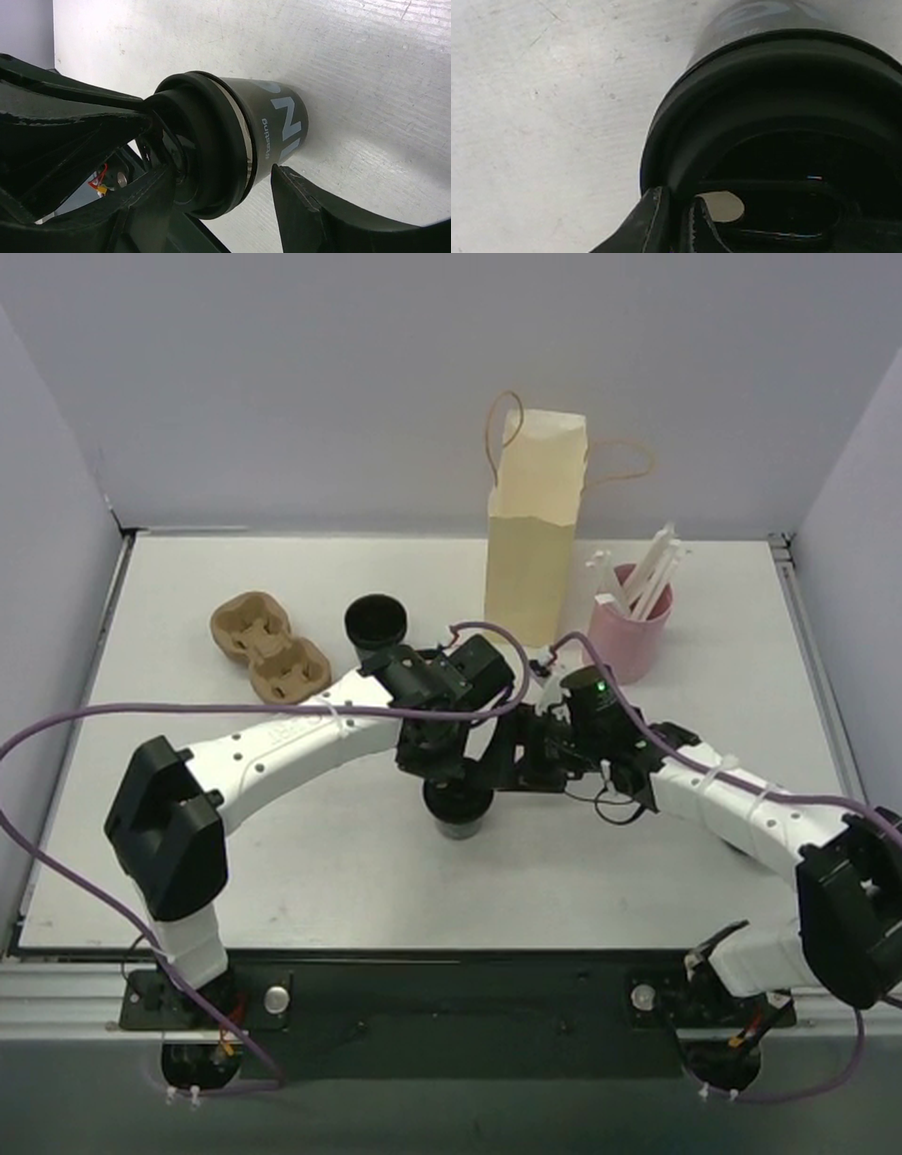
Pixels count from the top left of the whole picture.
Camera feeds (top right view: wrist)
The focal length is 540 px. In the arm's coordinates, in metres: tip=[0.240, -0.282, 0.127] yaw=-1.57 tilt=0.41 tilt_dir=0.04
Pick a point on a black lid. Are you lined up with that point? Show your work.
Black lid: at (795, 127)
Where the gripper would land: (690, 69)
Offset right in the image ≈ 0.030 m
Offset up in the image ≈ 0.028 m, ignoring height (the point only appears below the landing spot because of the viewpoint)
Image right, in the arm's axes = (cos(yaw), sin(yaw)) = (cos(-1.57), sin(-1.57)) = (0.001, -1.000)
Image up, in the arm's axes = (-sin(yaw), cos(yaw)) = (1.000, 0.001)
Move = offset right × image right + offset up × image up = 0.030 × (0.001, -1.000) + 0.028 × (1.000, 0.001) = (0.028, -0.030) m
New position = tip + move = (0.240, -0.282) + (0.028, -0.030) = (0.268, -0.312) m
Distance to move = √(0.028² + (-0.030)²) = 0.041 m
Lined up (within 0.02 m)? 0.041 ≥ 0.02, so no
